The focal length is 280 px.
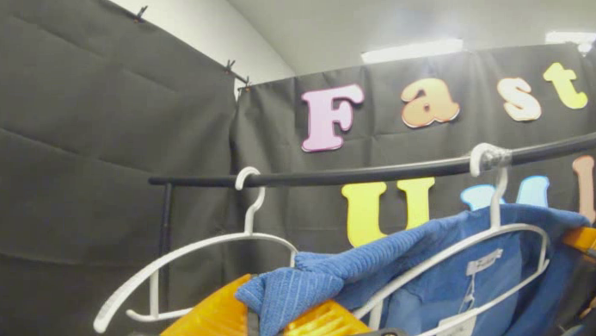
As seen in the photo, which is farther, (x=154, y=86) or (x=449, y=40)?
(x=449, y=40)

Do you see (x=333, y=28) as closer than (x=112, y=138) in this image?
No

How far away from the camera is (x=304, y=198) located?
3.469 ft

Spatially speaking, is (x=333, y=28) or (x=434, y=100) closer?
(x=434, y=100)

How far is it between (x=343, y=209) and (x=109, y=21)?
1294 millimetres

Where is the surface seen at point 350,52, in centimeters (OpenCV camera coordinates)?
(57.7, -130.9, 256.6)

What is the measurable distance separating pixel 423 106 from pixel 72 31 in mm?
1449

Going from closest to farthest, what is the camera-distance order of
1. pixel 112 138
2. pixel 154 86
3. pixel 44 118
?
pixel 44 118 → pixel 112 138 → pixel 154 86

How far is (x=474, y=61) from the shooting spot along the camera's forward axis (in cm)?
98.1

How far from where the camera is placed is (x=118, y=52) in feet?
2.75

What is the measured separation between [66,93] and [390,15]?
2.40 meters

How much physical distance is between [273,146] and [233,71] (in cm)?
63.6

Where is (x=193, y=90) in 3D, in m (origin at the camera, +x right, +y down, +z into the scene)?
(-0.493, -0.412, 1.178)

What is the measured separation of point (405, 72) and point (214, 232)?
113.2 cm

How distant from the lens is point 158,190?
3.093 ft

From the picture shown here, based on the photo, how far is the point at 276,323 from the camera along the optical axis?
0.09 metres

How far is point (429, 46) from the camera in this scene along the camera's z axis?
220.6 centimetres

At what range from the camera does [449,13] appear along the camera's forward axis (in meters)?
1.76

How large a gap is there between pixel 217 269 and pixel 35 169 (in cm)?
78.0

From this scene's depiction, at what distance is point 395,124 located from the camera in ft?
3.48

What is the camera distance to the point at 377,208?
0.94 metres

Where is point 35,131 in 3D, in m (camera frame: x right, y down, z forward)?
(-0.786, -0.090, 0.542)

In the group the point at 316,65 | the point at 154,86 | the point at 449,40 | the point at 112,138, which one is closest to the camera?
the point at 112,138
